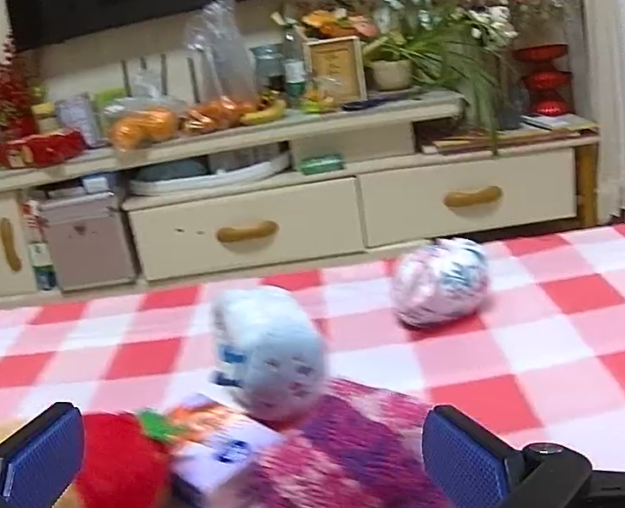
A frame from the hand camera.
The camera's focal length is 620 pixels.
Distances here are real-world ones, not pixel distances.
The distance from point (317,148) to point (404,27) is 0.40m.
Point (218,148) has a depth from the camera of 1.34m.
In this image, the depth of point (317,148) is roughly 1.39m.
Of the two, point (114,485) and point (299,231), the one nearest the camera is point (114,485).
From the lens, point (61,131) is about 1.37m away.
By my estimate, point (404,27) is 1.49m from the camera.
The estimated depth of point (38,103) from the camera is 1.54m.
